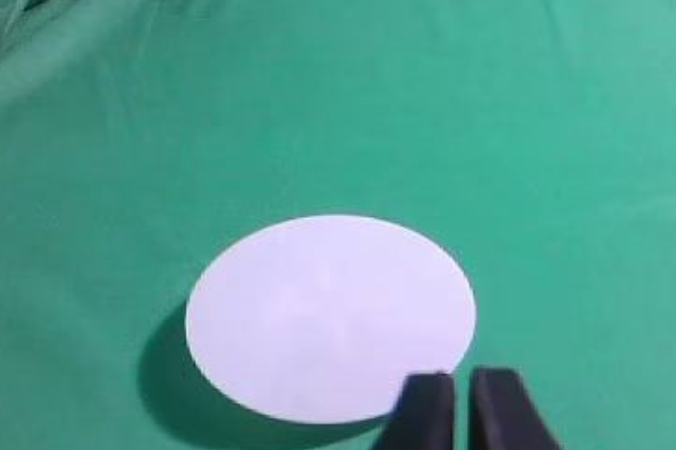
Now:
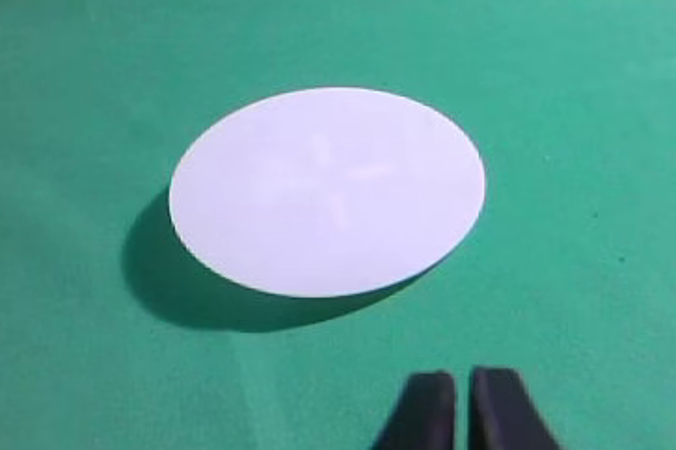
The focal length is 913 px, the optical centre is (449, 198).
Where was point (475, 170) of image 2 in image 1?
[467, 302]
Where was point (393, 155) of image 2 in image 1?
[392, 283]
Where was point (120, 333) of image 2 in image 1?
[135, 449]
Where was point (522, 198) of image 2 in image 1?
[508, 330]
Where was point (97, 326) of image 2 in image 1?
[114, 440]
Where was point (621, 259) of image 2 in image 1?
[597, 396]
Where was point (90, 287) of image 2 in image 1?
[107, 401]
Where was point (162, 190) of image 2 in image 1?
[178, 309]
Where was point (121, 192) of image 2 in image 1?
[138, 306]
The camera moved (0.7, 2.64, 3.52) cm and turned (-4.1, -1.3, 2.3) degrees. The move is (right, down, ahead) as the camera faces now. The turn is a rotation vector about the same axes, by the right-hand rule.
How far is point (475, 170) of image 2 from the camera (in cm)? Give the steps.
Match in image 1: (467, 302)
Lens distortion: small
Corrected for the turn = (467, 302) rotated by (4.1, 1.3, -2.3) degrees = (490, 235)
Parallax in y = 235 - 170 = 65 px
Pixels from centre = 235 - 198 = 37 px
Depth = (focal length · move down - pixels from centre · move ahead) / parallax = (913 · 2.64 - 37 · 3.52) / 65 = (2410.32 - 130.24) / 65 = 2280.08 / 65 = 35.1 cm
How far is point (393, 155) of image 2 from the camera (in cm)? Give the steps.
Match in image 1: (392, 283)
Lens distortion: small
Corrected for the turn = (392, 283) rotated by (4.1, 1.3, -2.3) degrees = (415, 219)
Parallax in y = 219 - 155 = 64 px
Pixels from centre = 219 - 198 = 21 px
Depth = (focal length · move down - pixels from centre · move ahead) / parallax = (913 · 2.64 - 21 · 3.52) / 64 = (2410.32 - 73.92) / 64 = 2336.4 / 64 = 36.5 cm
